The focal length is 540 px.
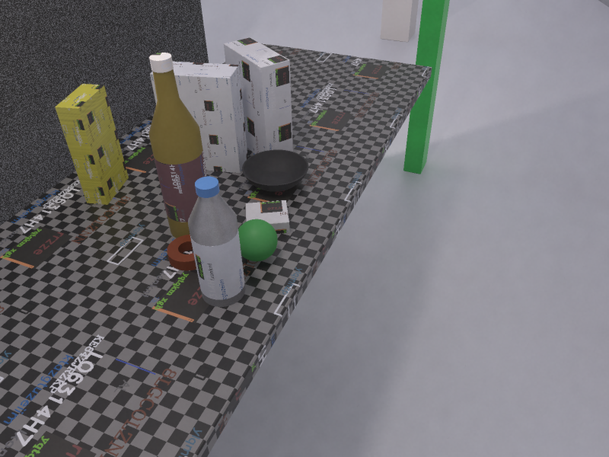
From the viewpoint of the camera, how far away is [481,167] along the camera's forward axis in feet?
7.601

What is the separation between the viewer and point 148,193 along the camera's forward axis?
3.338ft

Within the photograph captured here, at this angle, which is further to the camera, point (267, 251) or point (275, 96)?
point (275, 96)

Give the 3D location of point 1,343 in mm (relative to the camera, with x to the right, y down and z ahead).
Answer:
(-416, 158, 741)

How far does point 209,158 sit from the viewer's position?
1054mm

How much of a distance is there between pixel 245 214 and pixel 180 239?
0.133 m

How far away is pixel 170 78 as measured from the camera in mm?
757

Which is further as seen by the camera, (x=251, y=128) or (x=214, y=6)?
(x=214, y=6)

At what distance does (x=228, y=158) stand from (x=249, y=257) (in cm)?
28.6

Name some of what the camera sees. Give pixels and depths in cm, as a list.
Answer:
- ball [257,240]: 81.9 cm
- bottle [175,147]: 79.4 cm

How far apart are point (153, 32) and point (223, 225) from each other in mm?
974

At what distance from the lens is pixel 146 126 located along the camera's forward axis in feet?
4.020

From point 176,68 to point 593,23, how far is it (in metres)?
3.673

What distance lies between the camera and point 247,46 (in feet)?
3.406

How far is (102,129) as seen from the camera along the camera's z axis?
0.946 m

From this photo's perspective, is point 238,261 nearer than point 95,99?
Yes

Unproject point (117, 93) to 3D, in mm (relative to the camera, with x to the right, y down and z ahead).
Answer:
(-482, -348, 1392)

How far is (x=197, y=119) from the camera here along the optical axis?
1005mm
